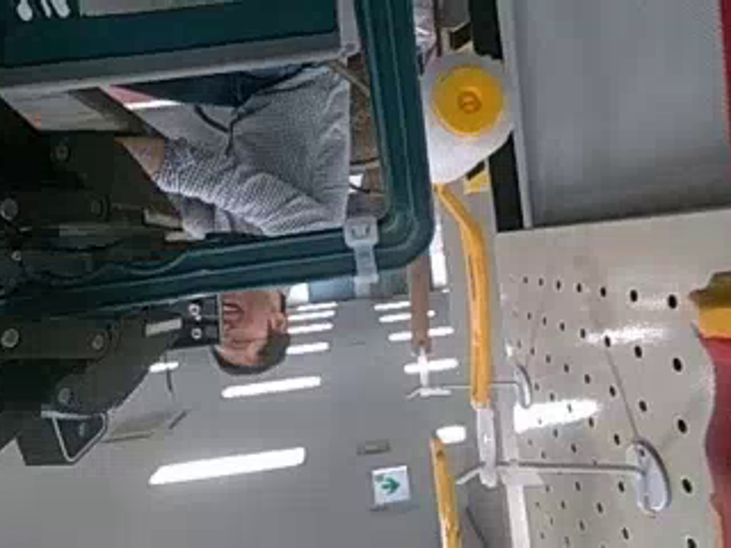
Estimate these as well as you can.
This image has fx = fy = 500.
From the viewpoint of this photo, the spot at 215,512 is 10.6 feet away.
The distance from the camera to the spot at 202,489 comes out to 11.0 feet.
The depth of the spot at 471,453 is 10.2 feet.
Of the spot at 167,428 and the spot at 474,147, the camera is closer to the spot at 474,147.
In terms of distance to the camera, between the spot at 364,471 and the spot at 700,295 the larger belongs to the spot at 364,471.
The spot at 215,512 and the spot at 364,471 sit about 3.3 feet from each other.
